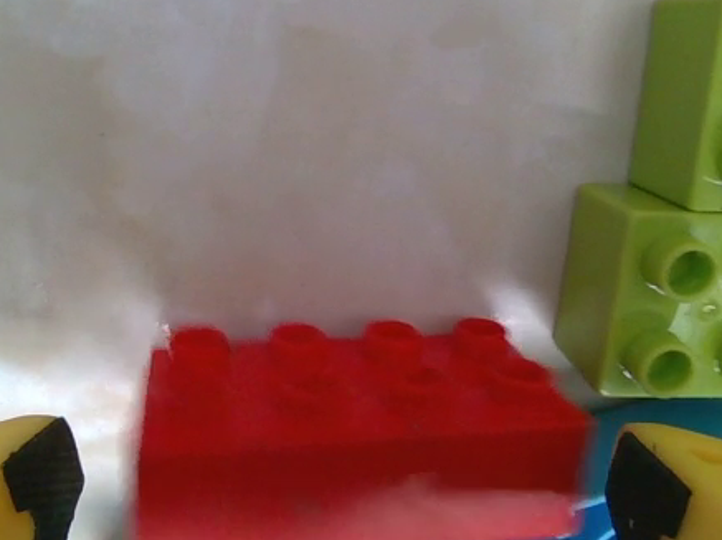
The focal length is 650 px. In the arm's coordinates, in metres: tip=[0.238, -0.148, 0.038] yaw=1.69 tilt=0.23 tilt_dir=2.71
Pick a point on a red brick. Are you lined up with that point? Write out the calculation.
Red brick: pixel (356, 426)
Spot straight below the gripper: (341, 452)
Error right in the picture: about 0.002 m
Error up in the picture: about 0.006 m
Picture right, in the arm's axes = (cos(yaw), sin(yaw)) = (cos(1.69), sin(1.69)) = (-0.119, 0.993)
Picture up, in the arm's axes = (-sin(yaw), cos(yaw)) = (-0.993, -0.119)
Move = error right * picture right + error up * picture up = 0.002 * (-0.119, 0.993) + 0.006 * (-0.993, -0.119) = (-0.006, 0.001) m
New position = tip + move = (0.238, -0.148) + (-0.006, 0.001) = (0.232, -0.147) m
Distance to move = sqrt((-0.006)^2 + 0.001^2) = 0.006 m
Lined up (within 0.02 m)? 0.006 < 0.02, so yes
